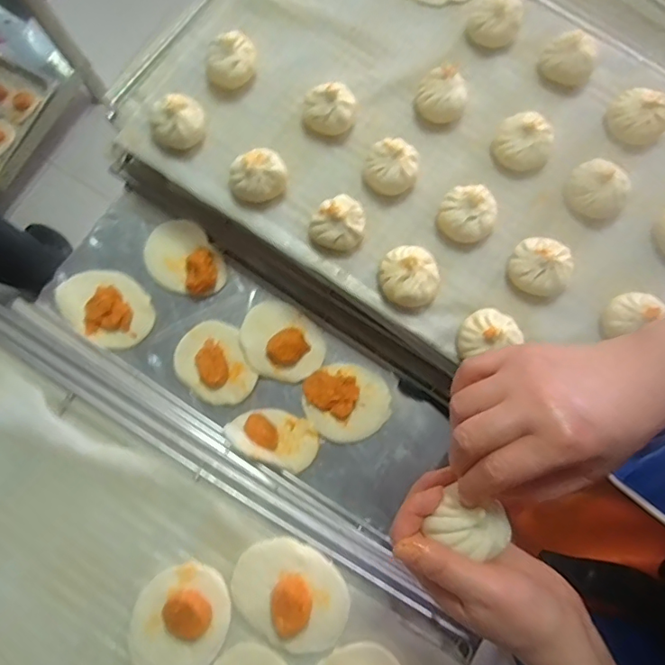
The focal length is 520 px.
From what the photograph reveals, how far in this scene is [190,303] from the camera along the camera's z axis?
24.54 inches

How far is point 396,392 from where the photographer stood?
0.599 metres

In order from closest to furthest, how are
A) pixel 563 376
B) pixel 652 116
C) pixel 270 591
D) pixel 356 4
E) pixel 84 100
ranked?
pixel 563 376
pixel 270 591
pixel 652 116
pixel 356 4
pixel 84 100

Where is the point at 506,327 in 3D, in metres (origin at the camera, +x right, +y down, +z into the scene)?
(0.166, -0.005, 0.493)

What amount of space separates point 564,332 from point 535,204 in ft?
0.462

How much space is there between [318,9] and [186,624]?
64.5 centimetres

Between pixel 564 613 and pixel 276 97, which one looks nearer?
pixel 564 613

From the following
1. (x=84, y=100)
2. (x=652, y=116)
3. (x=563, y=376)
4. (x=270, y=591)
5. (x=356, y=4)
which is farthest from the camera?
(x=84, y=100)

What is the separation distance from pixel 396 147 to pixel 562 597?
0.407 meters

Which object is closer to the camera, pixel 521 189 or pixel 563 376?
pixel 563 376

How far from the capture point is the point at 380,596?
47.8 centimetres

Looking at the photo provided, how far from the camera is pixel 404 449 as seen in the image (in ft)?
1.930

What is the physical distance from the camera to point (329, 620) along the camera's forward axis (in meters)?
0.468

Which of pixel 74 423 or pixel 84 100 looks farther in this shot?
pixel 84 100

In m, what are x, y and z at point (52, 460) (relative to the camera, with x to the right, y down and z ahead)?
(-0.270, 0.124, 0.498)

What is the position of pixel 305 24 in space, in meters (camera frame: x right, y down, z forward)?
(-0.030, -0.349, 0.586)

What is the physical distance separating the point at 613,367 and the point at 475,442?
0.095 m

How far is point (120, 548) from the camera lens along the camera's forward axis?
0.486 metres

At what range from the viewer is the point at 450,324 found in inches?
20.66

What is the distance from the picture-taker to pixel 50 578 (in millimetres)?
483

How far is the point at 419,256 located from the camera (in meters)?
0.504

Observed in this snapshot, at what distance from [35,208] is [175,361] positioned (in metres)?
1.065

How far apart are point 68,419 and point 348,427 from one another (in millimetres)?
288
